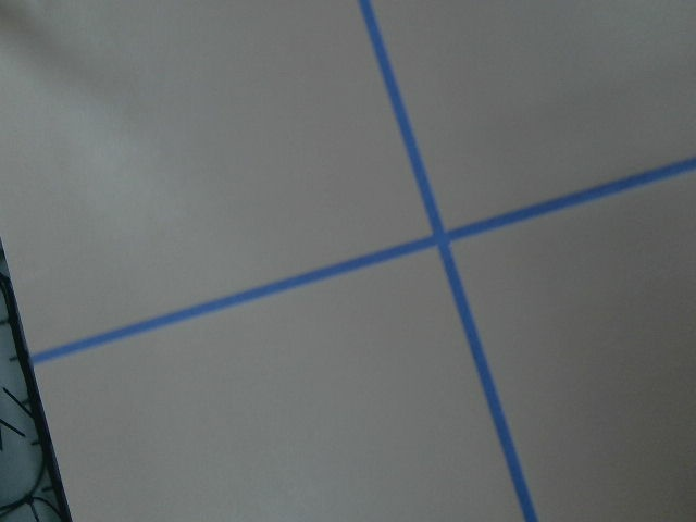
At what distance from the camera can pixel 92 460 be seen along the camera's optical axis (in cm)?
46.5

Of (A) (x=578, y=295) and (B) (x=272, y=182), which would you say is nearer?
(A) (x=578, y=295)

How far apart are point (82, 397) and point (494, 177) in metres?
0.418

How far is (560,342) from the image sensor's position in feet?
1.318

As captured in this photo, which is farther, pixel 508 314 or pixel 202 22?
pixel 202 22

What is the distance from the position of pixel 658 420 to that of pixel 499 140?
0.251 metres

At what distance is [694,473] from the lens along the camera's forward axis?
384 mm

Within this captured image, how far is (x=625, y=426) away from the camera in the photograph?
39.3 centimetres

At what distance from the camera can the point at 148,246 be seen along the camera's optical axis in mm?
462

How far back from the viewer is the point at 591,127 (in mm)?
402

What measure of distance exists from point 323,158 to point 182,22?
0.612 ft

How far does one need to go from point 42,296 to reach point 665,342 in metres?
0.542

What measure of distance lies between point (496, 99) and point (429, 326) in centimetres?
19.5

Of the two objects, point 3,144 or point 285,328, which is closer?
point 285,328

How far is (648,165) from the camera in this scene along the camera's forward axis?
0.394m

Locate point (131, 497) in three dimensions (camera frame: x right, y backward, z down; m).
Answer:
(-0.197, -0.458, 0.212)

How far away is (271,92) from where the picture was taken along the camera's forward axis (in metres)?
0.447

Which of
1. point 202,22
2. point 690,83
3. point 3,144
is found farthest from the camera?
point 3,144

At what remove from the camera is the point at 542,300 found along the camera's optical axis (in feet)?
1.328

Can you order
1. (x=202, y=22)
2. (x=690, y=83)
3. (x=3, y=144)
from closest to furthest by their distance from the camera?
(x=690, y=83)
(x=202, y=22)
(x=3, y=144)

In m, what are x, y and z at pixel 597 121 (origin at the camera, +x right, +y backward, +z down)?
(0.198, -0.402, -0.114)

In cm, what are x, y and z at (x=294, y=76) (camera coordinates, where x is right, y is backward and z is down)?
(-4.8, -44.4, -16.4)

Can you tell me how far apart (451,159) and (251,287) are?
0.667 feet
